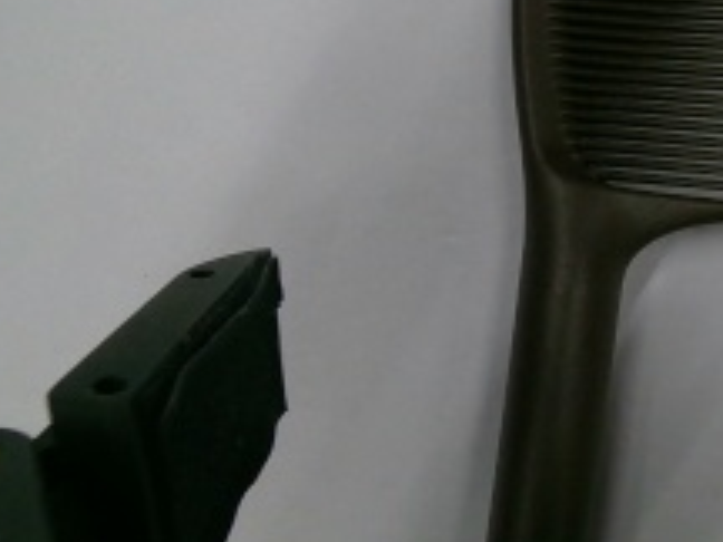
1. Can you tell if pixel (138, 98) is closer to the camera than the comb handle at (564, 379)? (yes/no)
no
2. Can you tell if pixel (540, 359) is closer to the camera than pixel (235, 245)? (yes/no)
yes
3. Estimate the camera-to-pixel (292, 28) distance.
approx. 0.161 m
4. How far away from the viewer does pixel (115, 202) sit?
approx. 0.176 m
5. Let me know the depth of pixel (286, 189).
approx. 0.161 m
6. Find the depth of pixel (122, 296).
approx. 0.175 m
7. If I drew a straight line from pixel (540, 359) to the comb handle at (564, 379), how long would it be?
approx. 0.006 m
